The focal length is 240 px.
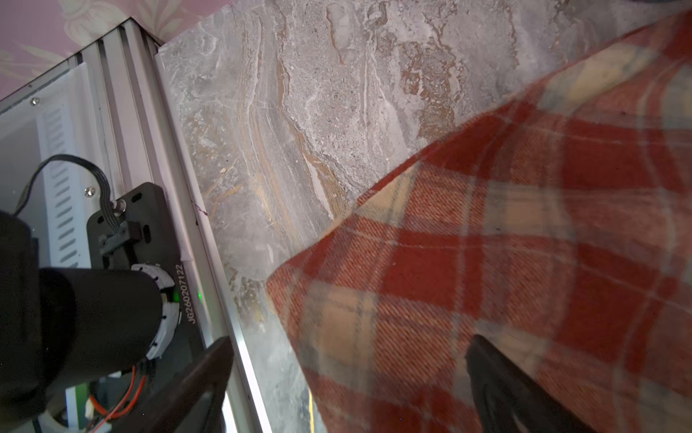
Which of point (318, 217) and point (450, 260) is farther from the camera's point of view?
point (318, 217)

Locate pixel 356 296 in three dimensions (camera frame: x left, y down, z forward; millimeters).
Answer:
(-6, 42, 132)

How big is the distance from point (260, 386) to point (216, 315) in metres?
0.06

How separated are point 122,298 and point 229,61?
0.21 metres

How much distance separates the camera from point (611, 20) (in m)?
0.18

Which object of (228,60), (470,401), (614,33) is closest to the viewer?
(470,401)

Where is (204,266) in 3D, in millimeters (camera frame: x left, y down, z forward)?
(113, 40, 194)

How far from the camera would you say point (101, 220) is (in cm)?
20.5

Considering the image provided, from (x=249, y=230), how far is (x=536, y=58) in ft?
0.83

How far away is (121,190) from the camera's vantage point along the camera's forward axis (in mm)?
224

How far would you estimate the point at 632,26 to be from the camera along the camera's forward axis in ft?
0.58

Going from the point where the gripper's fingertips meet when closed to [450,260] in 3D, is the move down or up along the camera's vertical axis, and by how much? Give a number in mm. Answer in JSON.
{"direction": "up", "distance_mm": 26}

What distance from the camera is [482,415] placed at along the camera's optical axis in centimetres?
8.6

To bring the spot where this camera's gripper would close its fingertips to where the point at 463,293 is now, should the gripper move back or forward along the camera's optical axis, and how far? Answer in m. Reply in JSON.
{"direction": "forward", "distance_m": 0.032}

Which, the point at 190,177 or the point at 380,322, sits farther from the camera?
the point at 190,177

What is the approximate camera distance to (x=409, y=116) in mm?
191

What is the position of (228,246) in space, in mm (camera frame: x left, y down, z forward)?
(93, 25, 193)

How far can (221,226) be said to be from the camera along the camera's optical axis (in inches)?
7.81

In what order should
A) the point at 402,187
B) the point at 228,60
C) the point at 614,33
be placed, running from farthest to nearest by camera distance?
the point at 228,60 → the point at 614,33 → the point at 402,187

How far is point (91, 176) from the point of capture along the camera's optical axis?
0.757 ft

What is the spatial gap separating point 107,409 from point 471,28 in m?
0.38

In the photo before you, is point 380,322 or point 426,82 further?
point 426,82

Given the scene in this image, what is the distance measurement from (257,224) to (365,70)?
5.92 inches

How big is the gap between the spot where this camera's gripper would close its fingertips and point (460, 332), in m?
0.06

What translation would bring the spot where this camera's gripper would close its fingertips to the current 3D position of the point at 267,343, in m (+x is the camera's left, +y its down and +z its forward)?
(0.055, 0.035, 0.074)

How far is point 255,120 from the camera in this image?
0.22 metres

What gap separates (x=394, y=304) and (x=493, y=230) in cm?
7.2
